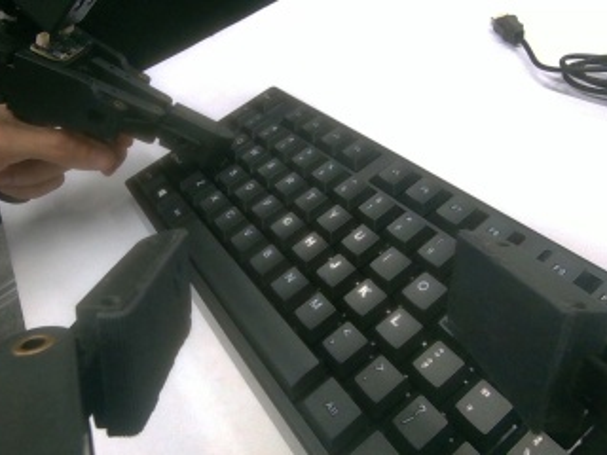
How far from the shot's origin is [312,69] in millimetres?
344

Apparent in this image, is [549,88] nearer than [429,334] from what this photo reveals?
No

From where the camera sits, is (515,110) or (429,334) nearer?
(429,334)

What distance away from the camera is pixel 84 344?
0.064 metres

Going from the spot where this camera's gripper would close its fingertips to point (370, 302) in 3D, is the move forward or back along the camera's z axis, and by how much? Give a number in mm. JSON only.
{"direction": "forward", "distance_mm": 57}

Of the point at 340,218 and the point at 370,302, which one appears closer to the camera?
the point at 370,302

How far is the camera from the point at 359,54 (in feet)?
1.132

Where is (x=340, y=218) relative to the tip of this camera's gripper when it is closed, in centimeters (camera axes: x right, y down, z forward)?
(1.5, -1.1, 8.8)

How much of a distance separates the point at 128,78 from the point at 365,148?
0.465 ft

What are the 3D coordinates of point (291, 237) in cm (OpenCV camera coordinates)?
(-0.6, 0.5, 20.2)

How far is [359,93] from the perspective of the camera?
0.307 meters

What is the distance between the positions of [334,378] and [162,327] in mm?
98

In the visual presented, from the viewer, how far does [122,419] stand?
0.215ft

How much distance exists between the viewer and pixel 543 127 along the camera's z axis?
246 mm

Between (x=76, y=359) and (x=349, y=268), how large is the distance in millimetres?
134

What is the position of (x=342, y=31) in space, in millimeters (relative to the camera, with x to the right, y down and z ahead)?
(35, -179, 378)

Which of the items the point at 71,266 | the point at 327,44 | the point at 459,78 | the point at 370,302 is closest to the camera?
the point at 370,302

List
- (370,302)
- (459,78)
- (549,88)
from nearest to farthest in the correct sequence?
1. (370,302)
2. (549,88)
3. (459,78)

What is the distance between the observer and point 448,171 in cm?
23.8

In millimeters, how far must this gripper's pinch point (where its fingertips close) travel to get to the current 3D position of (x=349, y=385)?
68

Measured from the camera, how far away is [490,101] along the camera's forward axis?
0.889 feet

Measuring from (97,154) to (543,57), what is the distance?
29.8cm

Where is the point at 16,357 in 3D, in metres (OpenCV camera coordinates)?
(-0.042, 0.019, 0.058)

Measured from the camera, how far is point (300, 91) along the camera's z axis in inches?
12.80

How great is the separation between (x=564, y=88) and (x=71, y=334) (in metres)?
0.303

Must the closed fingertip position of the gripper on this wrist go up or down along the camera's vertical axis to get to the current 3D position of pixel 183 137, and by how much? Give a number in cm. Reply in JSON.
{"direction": "up", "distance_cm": 6.0}
